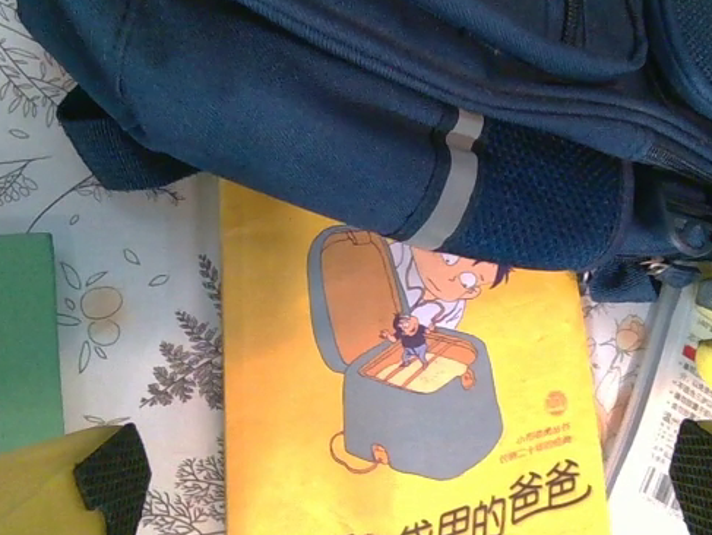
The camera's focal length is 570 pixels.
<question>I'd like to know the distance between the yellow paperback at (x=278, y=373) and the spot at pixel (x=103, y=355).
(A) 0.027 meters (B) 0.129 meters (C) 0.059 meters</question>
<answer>C</answer>
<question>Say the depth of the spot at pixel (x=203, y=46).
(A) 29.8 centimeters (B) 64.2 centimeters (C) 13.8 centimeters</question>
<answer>C</answer>
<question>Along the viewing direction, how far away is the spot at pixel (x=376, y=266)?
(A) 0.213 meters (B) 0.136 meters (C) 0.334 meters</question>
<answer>A</answer>
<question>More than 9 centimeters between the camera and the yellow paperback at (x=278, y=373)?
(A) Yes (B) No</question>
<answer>A</answer>
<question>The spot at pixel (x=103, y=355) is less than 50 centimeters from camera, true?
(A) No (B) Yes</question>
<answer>B</answer>
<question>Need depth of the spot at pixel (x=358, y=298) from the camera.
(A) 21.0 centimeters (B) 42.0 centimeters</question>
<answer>A</answer>
